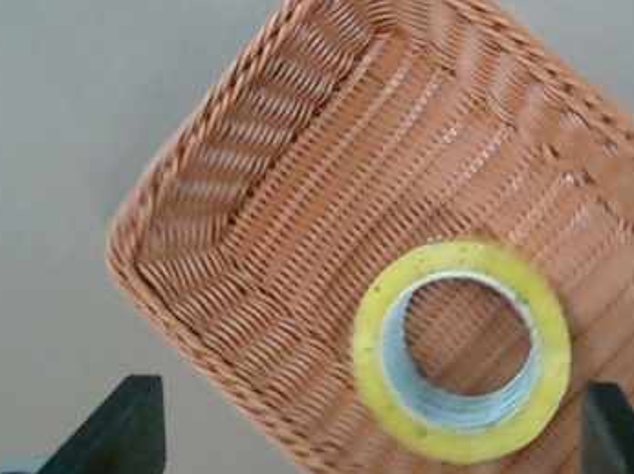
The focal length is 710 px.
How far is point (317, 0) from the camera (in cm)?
37.2
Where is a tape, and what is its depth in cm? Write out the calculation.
Pixel: (455, 427)
Endpoints: (461, 240), (461, 462)
Apparent size = 462 - 240 = 222 px
True size ≈ 11.3 cm
Distance = focal length × true size / apparent size = 710 × 11.3 / 222 = 36.1 cm
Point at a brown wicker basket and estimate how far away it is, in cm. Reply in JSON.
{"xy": [394, 116], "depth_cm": 41.7}
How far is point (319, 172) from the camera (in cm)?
42.3
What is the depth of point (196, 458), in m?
0.44
